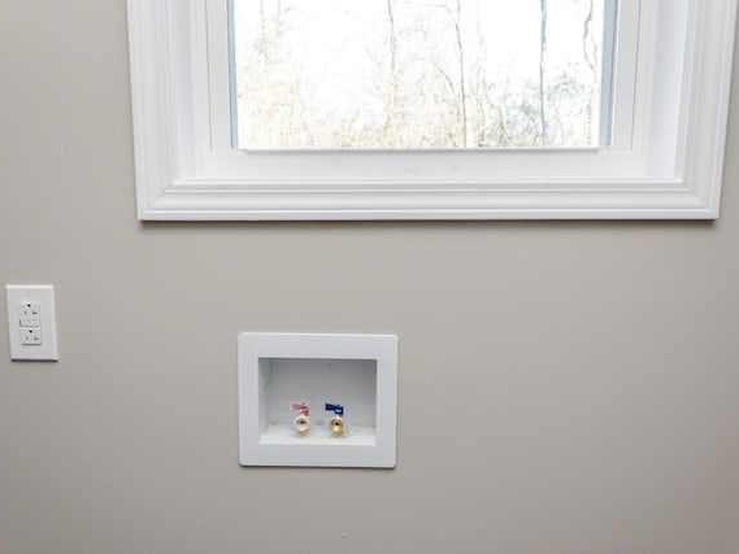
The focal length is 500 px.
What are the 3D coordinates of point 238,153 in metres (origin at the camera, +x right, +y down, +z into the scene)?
(-0.21, -0.20, 0.81)

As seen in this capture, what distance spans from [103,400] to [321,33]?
67 centimetres

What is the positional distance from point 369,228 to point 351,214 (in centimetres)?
4

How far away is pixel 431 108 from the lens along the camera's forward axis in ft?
2.62

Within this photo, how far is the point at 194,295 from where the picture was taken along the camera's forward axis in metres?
0.75

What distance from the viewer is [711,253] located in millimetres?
733

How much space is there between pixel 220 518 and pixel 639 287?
731 millimetres

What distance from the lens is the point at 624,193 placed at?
71 cm

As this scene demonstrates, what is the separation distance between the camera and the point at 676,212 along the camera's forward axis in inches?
28.1

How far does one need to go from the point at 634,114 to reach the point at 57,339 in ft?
3.14

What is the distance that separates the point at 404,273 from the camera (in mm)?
745

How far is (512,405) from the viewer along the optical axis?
767mm

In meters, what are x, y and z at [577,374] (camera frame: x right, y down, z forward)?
(0.31, 0.15, 0.76)

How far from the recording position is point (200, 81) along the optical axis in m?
0.79

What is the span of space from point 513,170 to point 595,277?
8.0 inches

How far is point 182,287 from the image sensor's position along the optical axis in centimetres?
75

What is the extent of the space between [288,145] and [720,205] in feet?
2.11

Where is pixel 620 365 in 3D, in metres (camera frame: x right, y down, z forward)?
(0.37, 0.13, 0.75)
